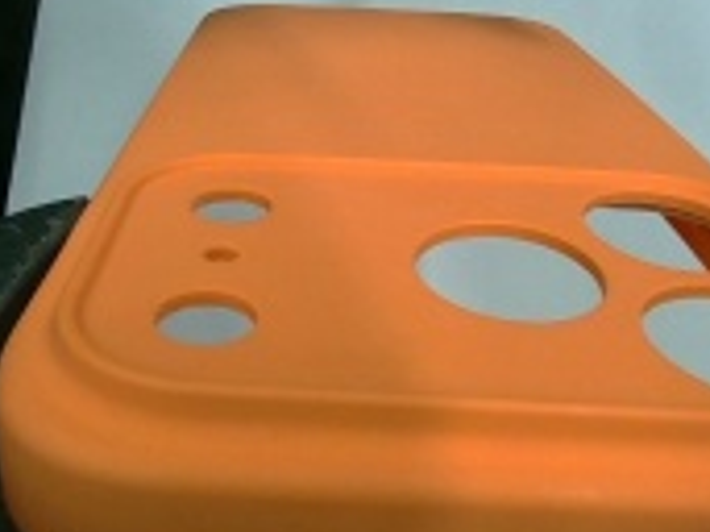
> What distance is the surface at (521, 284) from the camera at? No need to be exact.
25 centimeters
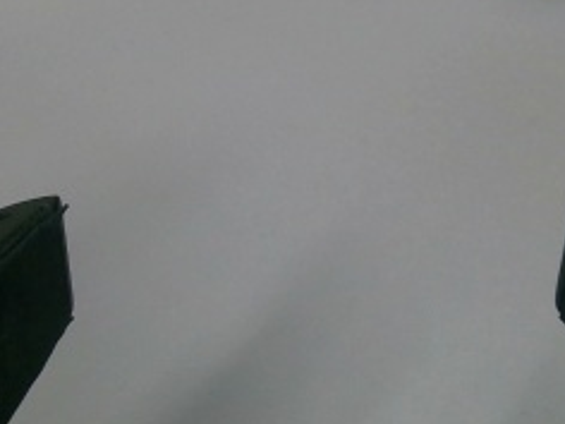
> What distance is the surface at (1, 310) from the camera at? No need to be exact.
7 centimeters
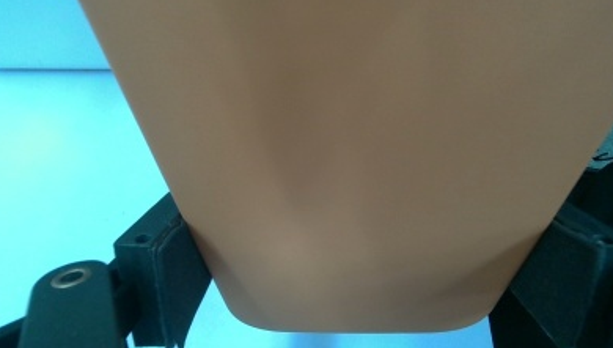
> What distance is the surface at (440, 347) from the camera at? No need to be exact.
15 centimeters
